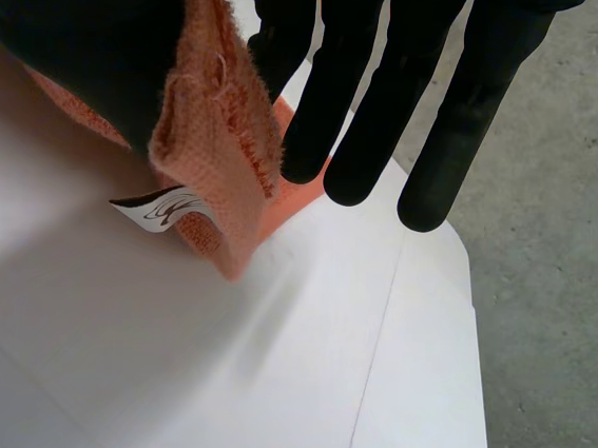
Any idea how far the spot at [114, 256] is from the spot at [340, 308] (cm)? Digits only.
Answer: 15.6
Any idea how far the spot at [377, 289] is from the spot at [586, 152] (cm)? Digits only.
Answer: 39.3
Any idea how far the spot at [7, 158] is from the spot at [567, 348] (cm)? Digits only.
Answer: 76.1
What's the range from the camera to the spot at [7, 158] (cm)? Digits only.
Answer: 17.6
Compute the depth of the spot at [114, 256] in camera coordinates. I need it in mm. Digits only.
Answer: 186
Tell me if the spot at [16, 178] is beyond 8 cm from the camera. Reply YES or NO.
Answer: YES
